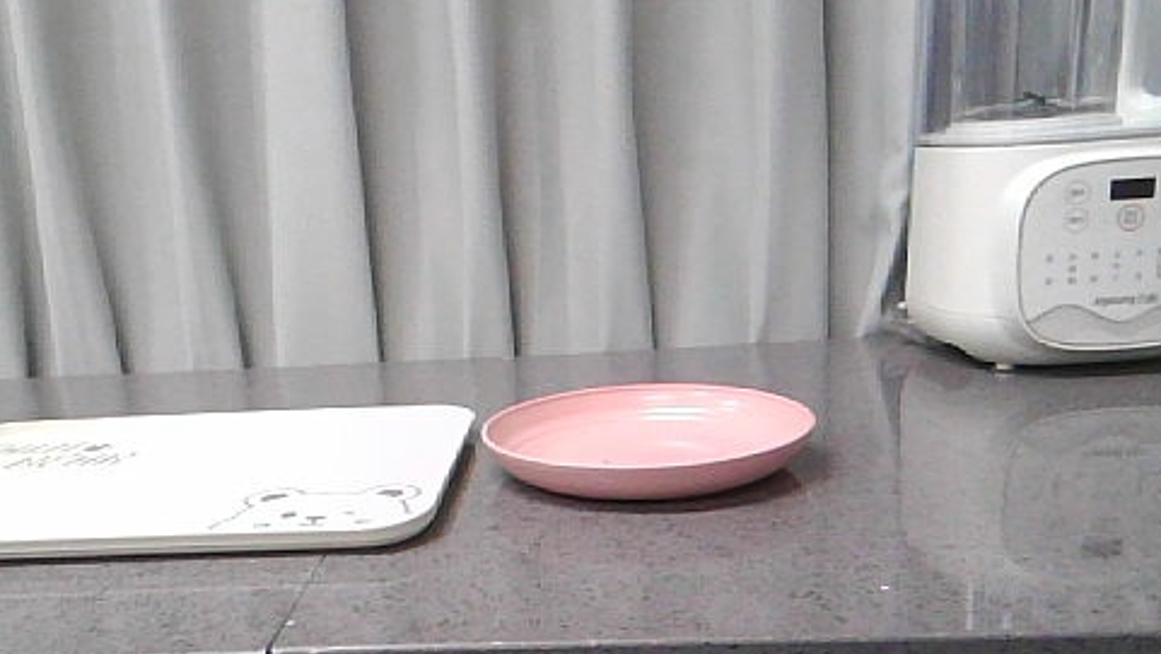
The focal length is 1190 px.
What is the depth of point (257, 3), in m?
1.047
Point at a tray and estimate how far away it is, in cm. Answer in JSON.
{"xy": [302, 479], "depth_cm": 74.2}
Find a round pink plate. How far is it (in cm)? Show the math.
Pixel: (631, 442)
Edges: (483, 441), (804, 441)
Size in pixels = 804 - 483 = 321 px
True size ≈ 19.3 cm
Distance from the camera = focal length × true size / size in pixels = 1190 × 19.3 / 321 = 71.5 cm
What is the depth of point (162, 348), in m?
1.159
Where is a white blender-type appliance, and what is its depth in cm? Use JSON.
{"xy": [1070, 237], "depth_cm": 84.3}
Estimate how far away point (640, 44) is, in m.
1.039
